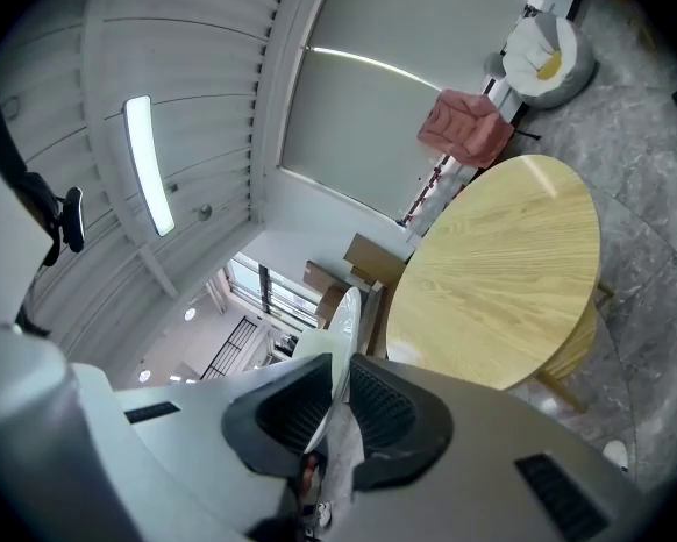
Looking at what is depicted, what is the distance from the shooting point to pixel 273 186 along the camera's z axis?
2586 mm

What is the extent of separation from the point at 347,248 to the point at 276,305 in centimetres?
425.8

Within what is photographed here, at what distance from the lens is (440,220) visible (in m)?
0.54

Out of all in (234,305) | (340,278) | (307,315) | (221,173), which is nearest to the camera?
(221,173)

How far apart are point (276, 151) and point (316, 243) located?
5.274ft

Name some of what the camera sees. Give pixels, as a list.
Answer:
- table [510, 271]
- white chair [544, 50]

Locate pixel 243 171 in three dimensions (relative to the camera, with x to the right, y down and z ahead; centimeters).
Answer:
(-141.5, -148.1, 224.8)

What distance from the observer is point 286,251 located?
347.0 cm

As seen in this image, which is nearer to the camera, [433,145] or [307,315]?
[433,145]

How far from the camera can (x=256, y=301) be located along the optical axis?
21.644 ft

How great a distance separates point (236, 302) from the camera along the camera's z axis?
274.35 inches

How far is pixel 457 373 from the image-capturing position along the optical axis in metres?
0.20

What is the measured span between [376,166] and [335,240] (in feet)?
4.20

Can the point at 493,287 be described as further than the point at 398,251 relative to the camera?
No

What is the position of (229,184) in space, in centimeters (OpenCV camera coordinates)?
(-153.9, -122.4, 212.4)

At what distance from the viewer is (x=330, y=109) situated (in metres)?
1.70

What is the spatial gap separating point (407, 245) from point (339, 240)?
42.32 inches

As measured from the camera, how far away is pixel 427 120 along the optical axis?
1377 millimetres
